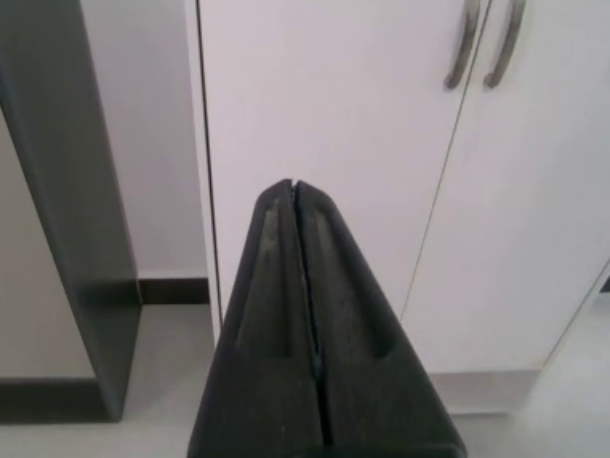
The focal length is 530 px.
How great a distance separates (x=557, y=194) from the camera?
540 millimetres

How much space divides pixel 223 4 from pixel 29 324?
0.44 meters

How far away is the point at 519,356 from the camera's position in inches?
28.46

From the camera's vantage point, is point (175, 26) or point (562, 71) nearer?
point (562, 71)

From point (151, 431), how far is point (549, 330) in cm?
56.0

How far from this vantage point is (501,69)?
0.44 m

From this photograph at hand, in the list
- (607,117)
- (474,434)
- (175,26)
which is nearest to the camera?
(607,117)

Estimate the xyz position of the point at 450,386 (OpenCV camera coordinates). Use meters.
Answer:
(0.205, 0.225, 0.778)

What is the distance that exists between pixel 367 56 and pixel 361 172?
0.11 metres

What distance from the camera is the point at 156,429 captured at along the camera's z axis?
2.483 feet

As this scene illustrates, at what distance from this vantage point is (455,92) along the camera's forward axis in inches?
17.97

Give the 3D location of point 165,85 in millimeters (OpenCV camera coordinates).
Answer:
(-183, -187, 667)

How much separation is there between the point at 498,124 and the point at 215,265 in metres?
0.31

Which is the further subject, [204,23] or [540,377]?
[540,377]

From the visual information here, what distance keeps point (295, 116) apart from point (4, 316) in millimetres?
412

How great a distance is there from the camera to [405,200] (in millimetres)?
529

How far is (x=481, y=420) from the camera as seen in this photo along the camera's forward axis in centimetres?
81.9

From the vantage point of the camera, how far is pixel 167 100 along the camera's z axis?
26.82 inches

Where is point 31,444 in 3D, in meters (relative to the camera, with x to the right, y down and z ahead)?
(-0.393, 0.309, 0.717)

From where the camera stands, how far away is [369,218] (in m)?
0.54

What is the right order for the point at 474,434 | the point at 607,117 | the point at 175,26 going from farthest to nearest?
the point at 474,434 > the point at 175,26 > the point at 607,117

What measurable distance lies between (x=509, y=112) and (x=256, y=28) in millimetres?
233

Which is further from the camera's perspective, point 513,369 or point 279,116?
point 513,369
